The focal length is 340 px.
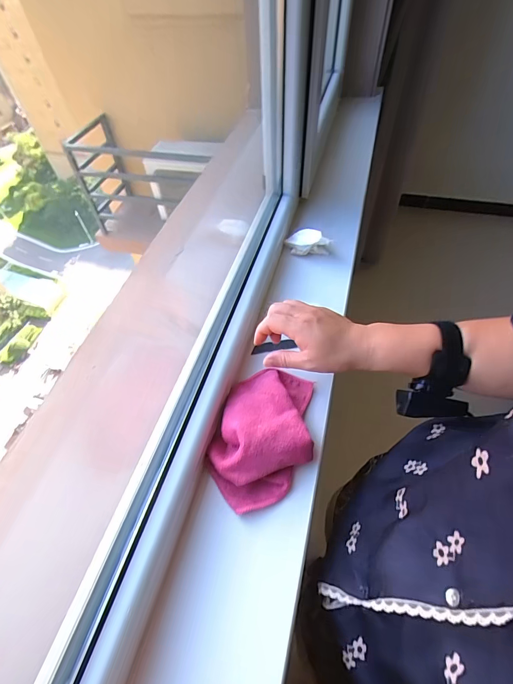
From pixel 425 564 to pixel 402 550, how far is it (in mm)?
26

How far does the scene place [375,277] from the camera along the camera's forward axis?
2.022 meters

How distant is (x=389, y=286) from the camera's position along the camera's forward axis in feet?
6.792

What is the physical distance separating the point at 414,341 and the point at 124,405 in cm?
37.3

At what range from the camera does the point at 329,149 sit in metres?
1.109

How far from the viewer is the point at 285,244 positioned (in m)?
0.607

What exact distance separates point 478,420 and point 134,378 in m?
0.446

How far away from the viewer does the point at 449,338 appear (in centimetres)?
35.6

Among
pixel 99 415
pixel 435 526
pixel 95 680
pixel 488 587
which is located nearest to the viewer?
pixel 488 587

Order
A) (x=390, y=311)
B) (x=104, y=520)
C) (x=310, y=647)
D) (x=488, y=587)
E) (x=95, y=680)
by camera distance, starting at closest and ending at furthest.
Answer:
(x=488, y=587), (x=95, y=680), (x=104, y=520), (x=310, y=647), (x=390, y=311)

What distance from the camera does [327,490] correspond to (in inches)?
29.70

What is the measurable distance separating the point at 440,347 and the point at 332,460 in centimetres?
48.2

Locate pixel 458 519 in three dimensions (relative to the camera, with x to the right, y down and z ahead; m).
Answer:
(0.148, 0.130, 0.248)

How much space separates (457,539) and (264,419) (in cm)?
20.4

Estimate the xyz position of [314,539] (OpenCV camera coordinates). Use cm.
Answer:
(11.9, 40.5, 69.5)

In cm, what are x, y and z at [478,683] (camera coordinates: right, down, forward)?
(13.2, 20.3, 20.1)

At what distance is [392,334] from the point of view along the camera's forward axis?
1.254 ft

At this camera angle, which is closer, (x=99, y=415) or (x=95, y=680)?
(x=95, y=680)

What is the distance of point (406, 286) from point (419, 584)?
2072mm

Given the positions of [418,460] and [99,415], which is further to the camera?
[99,415]

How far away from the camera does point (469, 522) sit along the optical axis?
0.776ft

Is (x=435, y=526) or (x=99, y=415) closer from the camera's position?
(x=435, y=526)

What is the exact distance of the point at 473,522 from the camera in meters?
0.234
